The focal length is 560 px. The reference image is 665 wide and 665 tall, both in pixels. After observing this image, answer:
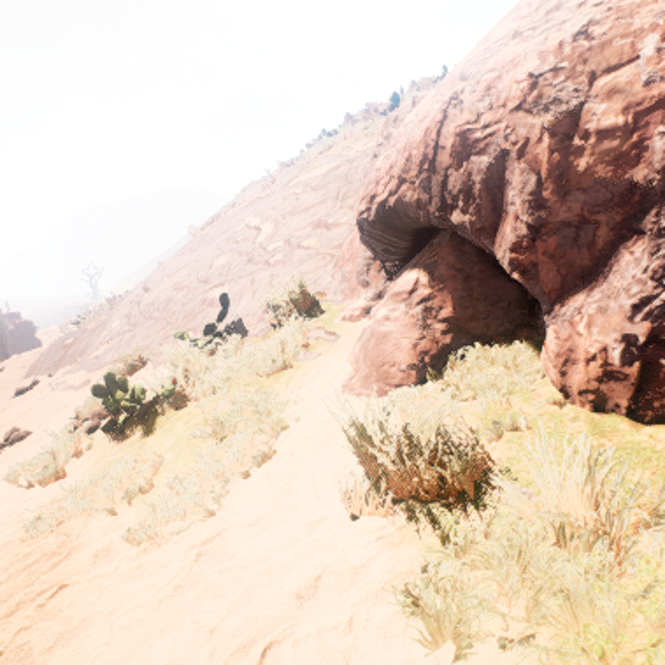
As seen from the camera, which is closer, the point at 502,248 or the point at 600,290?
the point at 600,290

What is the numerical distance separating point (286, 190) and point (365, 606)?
8.59 metres

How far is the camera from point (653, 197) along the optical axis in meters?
2.44

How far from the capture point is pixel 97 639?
2219mm

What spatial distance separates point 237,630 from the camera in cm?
206

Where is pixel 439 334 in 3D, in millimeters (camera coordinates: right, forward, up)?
(634, 3552, -12)

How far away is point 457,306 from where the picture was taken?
3.63 metres

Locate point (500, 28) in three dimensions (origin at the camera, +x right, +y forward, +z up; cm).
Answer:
(98, 350, 180)

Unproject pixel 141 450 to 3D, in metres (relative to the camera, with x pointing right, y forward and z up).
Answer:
(-1.50, 4.22, -0.92)

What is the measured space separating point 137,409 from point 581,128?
12.5ft

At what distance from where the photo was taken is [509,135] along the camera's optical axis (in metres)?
2.76

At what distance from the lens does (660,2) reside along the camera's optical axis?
9.07 feet

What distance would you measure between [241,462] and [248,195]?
9.08 metres

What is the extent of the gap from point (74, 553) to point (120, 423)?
6.23 feet

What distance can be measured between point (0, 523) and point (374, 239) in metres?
3.44

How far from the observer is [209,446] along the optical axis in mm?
3548

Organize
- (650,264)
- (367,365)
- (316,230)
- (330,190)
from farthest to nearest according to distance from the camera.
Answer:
(330,190)
(316,230)
(367,365)
(650,264)

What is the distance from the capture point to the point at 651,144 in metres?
2.43

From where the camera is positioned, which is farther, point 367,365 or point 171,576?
point 367,365

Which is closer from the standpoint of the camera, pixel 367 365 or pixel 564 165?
pixel 564 165

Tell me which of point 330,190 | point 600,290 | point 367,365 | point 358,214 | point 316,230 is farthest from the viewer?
point 330,190

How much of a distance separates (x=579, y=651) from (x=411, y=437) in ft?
3.58

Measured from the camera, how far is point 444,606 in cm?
178
